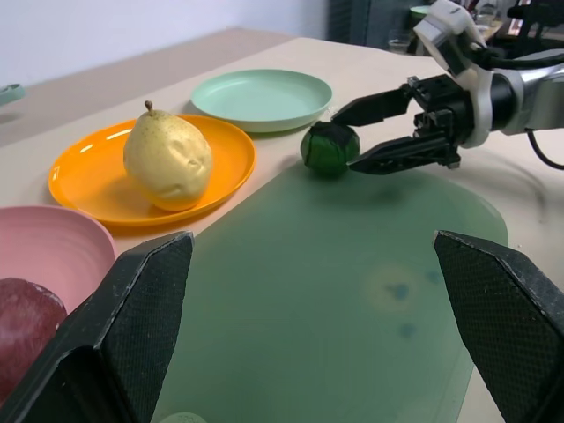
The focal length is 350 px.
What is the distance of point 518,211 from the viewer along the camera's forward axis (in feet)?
1.011

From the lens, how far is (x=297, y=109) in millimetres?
481

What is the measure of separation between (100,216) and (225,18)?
29.47 inches

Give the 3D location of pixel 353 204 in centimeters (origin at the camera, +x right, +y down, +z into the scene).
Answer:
(6.5, -0.8, 31.4)

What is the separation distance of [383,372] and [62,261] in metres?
0.233

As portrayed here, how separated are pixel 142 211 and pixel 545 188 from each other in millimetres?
381

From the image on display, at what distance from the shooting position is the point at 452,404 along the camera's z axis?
7.20 inches

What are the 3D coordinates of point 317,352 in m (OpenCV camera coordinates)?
(0.021, 0.082, 0.206)

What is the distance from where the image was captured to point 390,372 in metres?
0.197

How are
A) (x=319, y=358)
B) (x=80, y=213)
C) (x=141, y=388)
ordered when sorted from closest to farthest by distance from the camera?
(x=141, y=388)
(x=319, y=358)
(x=80, y=213)

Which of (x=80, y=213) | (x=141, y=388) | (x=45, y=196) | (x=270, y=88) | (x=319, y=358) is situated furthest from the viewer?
(x=270, y=88)

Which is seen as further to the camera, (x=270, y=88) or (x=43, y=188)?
(x=270, y=88)

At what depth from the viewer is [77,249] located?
26.0 centimetres

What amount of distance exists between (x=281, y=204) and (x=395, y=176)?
121 mm

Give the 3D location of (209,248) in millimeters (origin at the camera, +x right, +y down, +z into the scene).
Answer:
(-56, 27, 273)

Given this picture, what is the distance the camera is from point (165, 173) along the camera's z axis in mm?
271

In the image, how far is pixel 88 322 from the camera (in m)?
0.059

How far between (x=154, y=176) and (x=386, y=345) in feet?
0.670

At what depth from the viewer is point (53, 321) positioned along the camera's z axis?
7.41 inches

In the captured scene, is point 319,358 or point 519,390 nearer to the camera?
point 519,390

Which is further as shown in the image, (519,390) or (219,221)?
(219,221)

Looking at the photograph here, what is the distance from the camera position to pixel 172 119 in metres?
0.278

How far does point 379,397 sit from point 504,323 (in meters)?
0.139
